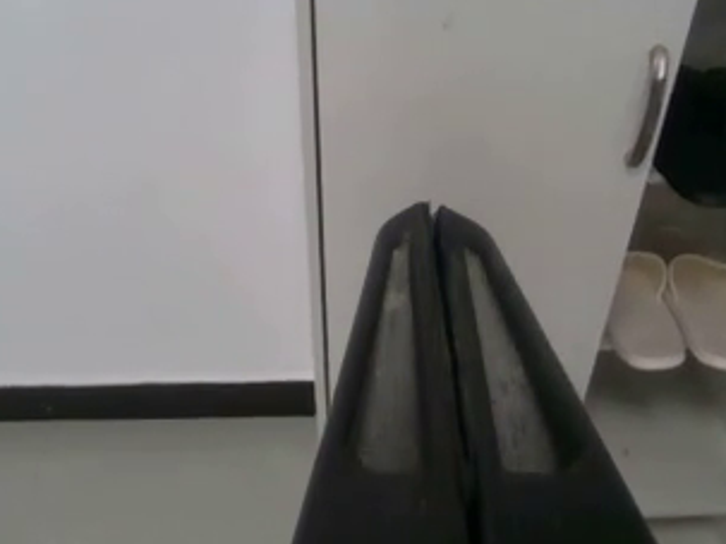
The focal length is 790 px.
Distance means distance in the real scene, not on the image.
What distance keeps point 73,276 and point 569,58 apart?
2.159 feet

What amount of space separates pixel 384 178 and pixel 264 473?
0.612 m

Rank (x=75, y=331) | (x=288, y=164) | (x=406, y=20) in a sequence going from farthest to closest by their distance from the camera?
(x=75, y=331), (x=288, y=164), (x=406, y=20)

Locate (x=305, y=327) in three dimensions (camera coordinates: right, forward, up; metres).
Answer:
(-0.072, 0.993, -0.069)

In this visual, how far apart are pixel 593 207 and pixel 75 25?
0.502m

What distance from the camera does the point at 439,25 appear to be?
0.463 m

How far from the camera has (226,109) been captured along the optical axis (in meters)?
0.794

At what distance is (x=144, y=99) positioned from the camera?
0.785 meters

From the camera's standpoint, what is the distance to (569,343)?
25.78 inches

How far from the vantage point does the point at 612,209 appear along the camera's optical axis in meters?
0.569

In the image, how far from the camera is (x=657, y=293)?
798 millimetres

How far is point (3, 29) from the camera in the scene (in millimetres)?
737

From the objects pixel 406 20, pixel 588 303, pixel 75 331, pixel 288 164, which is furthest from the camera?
pixel 75 331

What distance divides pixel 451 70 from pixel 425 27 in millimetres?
34

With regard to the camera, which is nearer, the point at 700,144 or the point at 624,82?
the point at 624,82

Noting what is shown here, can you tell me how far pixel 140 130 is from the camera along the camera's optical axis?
80.6 centimetres

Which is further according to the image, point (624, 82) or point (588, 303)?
point (588, 303)

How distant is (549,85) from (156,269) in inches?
22.43

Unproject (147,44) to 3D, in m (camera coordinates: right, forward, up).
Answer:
(-0.205, 0.749, 0.217)

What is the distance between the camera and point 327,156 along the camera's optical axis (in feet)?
1.689

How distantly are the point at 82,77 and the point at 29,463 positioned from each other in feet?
1.772

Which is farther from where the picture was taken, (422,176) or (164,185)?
(164,185)

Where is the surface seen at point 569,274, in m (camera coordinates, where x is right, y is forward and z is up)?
(0.160, 0.609, -0.002)
